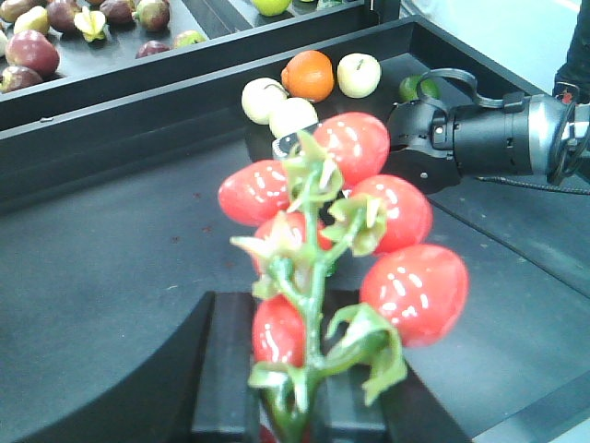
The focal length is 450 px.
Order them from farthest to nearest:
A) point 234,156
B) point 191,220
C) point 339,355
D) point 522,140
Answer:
point 234,156, point 191,220, point 522,140, point 339,355

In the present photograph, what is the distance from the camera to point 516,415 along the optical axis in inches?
16.67

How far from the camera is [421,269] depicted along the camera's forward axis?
0.333ft

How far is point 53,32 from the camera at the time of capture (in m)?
1.154

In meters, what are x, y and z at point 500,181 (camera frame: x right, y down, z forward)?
(0.251, -0.023, 0.530)

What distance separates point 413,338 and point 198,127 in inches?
31.37

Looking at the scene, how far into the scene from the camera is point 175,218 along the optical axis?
2.296 feet

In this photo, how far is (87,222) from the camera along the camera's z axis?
0.705 meters

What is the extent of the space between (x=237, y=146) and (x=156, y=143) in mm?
150

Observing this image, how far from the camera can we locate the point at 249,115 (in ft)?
2.698

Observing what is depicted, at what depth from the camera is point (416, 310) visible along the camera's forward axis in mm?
96

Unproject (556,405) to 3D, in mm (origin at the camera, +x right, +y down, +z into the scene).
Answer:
(251, 188, 419)

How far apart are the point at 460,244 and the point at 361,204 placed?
56.5 cm

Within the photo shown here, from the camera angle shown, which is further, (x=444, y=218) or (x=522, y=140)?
(x=444, y=218)

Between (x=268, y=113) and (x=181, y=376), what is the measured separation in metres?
0.739

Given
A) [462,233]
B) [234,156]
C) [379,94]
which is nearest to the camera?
[462,233]

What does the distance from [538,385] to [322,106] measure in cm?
57.1

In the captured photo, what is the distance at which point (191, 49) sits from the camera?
0.905m

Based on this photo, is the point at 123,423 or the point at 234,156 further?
the point at 234,156

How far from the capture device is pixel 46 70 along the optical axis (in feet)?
3.184

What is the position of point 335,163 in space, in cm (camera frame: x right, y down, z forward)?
(1.4, -1.0, 12.0)

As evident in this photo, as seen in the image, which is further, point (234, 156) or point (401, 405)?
point (234, 156)
